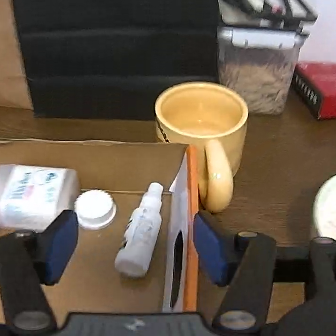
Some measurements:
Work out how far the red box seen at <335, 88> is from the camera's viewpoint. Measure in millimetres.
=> 434 millimetres.
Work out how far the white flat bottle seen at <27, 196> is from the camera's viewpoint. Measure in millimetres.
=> 316 millimetres.
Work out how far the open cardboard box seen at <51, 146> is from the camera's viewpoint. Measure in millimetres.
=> 342 millimetres.
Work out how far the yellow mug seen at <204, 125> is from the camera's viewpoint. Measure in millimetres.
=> 394 millimetres.
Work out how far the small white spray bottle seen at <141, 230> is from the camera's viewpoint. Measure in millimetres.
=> 299 millimetres.
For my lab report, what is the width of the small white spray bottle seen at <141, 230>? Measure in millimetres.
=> 29 millimetres.
